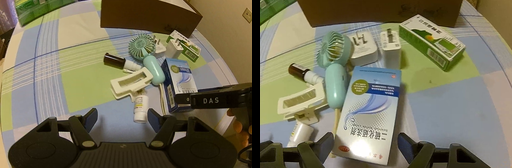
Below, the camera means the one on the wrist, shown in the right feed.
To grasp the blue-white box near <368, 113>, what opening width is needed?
Approx. 0.064 meters.
